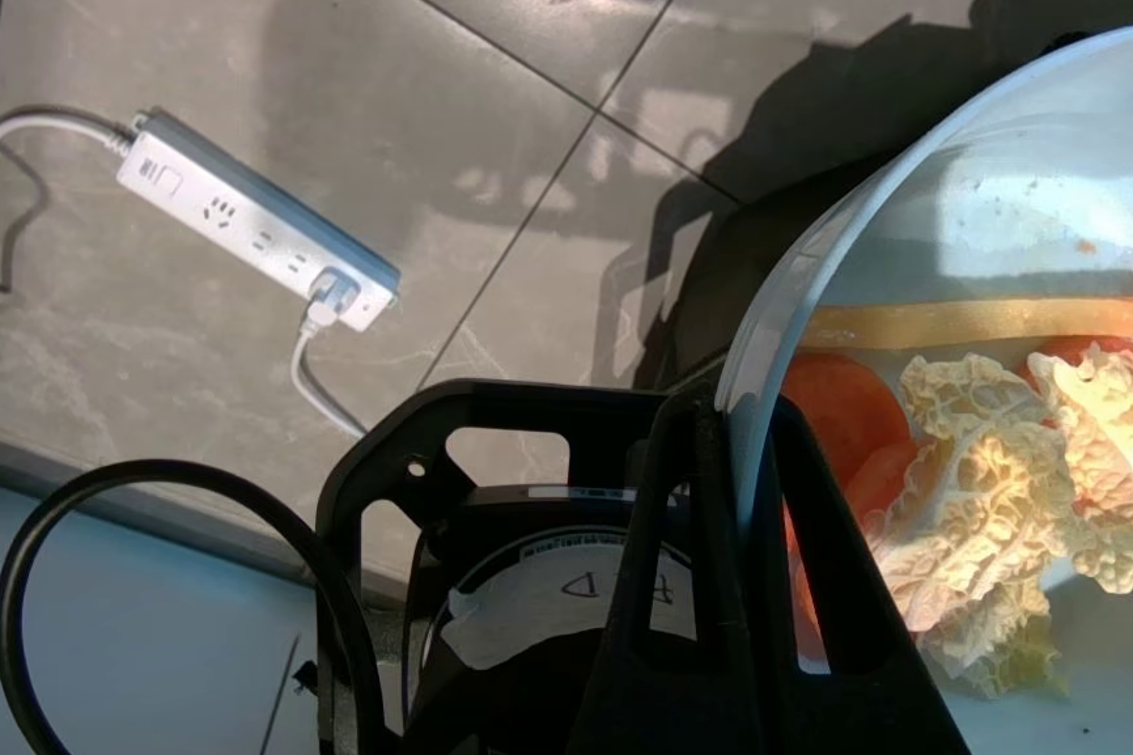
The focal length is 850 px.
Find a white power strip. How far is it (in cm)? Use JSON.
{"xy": [179, 172], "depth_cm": 61.3}
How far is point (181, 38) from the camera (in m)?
0.577
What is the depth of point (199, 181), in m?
0.618
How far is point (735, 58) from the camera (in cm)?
60.1
